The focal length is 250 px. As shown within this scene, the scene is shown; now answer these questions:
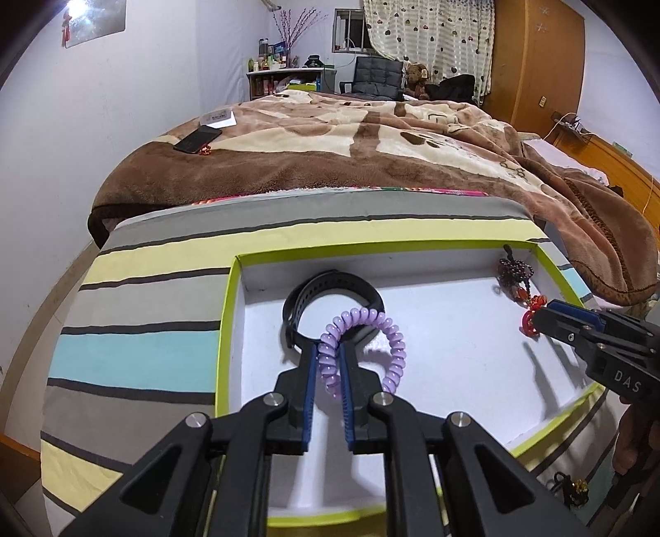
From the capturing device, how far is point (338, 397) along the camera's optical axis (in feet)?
0.385

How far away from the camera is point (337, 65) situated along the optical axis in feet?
5.834

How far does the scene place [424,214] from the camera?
252 millimetres

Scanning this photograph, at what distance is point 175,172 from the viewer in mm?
455

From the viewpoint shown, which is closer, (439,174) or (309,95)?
(439,174)

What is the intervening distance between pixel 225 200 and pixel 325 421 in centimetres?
24.1

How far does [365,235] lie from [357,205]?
49mm

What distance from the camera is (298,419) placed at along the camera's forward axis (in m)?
0.066

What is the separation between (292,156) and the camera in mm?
493

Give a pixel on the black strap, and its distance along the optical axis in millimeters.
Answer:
[330,285], 175 millimeters

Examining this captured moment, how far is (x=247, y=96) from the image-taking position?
1.807 meters

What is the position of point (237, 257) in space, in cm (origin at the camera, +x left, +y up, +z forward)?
(5.8, 1.7, 15.7)

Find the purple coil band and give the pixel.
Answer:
(387, 329)

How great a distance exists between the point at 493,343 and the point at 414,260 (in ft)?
0.284

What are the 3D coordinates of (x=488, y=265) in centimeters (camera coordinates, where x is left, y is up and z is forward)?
(-14.4, 1.6, 19.2)

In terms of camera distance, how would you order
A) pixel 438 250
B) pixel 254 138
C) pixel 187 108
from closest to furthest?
pixel 438 250, pixel 254 138, pixel 187 108

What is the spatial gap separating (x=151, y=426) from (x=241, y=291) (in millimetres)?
107

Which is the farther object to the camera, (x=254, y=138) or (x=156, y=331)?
(x=254, y=138)

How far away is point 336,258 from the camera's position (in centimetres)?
17.1
